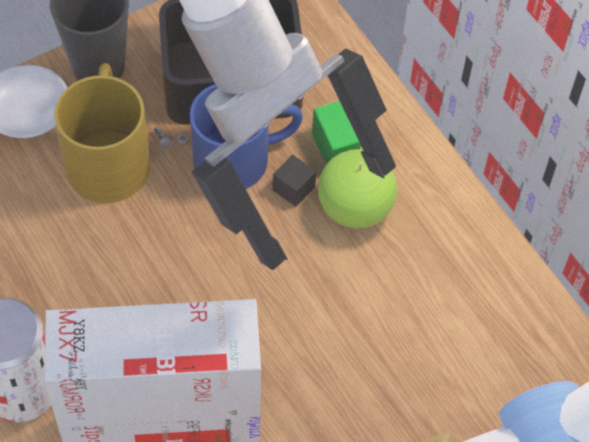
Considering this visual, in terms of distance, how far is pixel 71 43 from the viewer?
141.2cm

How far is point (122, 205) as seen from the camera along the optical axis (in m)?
1.416

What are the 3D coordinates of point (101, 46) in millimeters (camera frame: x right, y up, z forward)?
(-187, 169, 1414)

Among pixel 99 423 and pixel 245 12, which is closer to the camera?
pixel 245 12

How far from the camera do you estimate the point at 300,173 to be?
140.4 centimetres

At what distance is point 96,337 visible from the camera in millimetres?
1128

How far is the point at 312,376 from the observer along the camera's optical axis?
1.331 meters

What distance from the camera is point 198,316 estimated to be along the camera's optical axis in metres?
1.140

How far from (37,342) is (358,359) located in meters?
0.302

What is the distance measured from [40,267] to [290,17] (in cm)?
35.7

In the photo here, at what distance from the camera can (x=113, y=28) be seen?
139.6 cm

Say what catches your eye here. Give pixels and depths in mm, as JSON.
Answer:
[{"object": "bolt", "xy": [163, 140], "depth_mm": 1438}, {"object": "cup", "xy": [92, 44], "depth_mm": 1407}]

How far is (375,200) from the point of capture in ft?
4.460

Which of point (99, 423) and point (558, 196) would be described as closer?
point (99, 423)

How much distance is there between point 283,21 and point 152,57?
140mm

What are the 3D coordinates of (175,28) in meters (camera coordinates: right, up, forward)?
(-0.121, 0.196, 1.489)

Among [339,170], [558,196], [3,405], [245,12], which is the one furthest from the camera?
[558,196]

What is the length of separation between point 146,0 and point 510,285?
4.119 feet
